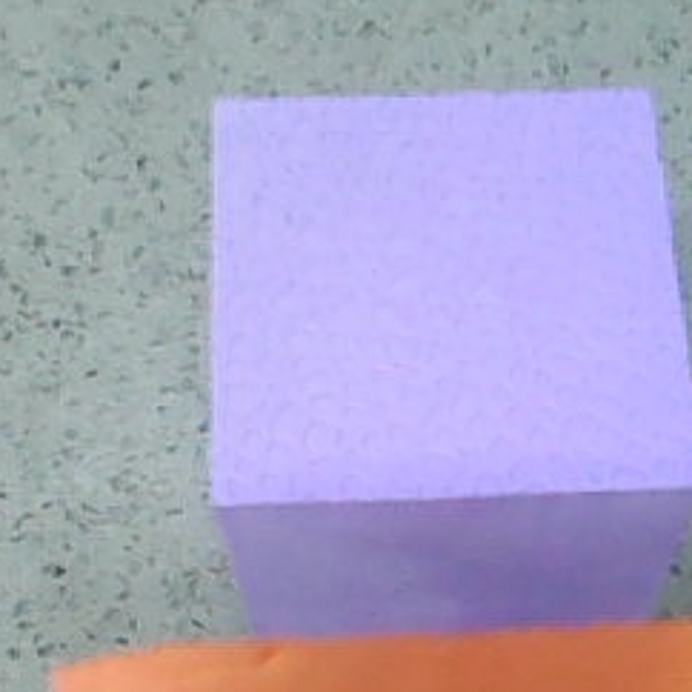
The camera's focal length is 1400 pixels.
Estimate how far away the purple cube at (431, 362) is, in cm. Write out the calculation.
Real span: about 6.0 cm
Opposite edges: (212, 369), (686, 356)
Span in the image = sqrt((686 - 212)^2 + (369 - 356)^2) = 474 px
Distance from the camera = focal length * real span / span in the image = 1400 * 6.0 / 474 = 17.7 cm
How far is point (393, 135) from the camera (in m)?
0.19
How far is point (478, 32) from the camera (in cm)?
27.4
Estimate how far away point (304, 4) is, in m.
0.28
